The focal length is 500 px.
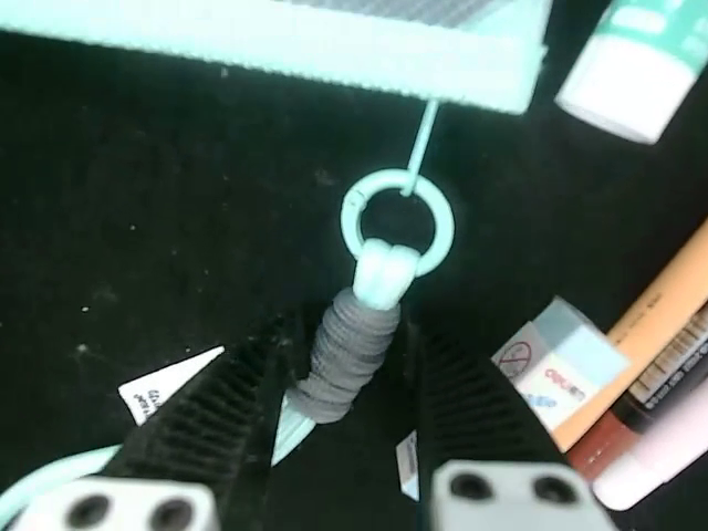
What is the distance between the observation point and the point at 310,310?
4.80 inches

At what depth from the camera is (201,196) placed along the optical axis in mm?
112

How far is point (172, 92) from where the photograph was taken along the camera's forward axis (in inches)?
4.06

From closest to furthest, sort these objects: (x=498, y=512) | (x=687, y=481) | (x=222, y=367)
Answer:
1. (x=498, y=512)
2. (x=222, y=367)
3. (x=687, y=481)

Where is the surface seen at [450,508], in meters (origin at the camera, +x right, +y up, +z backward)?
(0.015, -0.036, -0.073)

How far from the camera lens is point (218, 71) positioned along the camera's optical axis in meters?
0.101

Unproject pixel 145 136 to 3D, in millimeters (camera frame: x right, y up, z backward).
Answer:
(-43, 26, -107)

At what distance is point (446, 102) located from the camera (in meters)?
0.102

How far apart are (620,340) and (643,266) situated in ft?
0.059

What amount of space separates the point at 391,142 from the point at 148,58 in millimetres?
51

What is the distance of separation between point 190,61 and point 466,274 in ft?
0.247

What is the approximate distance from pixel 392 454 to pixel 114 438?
7.7cm

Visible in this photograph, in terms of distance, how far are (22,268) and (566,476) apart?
4.81 inches

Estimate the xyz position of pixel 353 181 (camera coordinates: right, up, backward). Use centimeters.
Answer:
(0.1, 1.7, -11.0)

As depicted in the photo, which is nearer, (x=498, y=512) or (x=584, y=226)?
(x=498, y=512)

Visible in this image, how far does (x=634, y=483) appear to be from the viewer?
0.124 m

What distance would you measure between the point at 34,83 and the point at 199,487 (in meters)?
0.086

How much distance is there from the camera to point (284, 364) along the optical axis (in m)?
0.115

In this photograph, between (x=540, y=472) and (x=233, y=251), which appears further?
(x=233, y=251)

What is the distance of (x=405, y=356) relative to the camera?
0.372 feet

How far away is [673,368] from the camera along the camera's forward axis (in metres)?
0.116

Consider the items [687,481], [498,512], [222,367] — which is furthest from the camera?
[687,481]

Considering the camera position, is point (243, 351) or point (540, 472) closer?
point (540, 472)
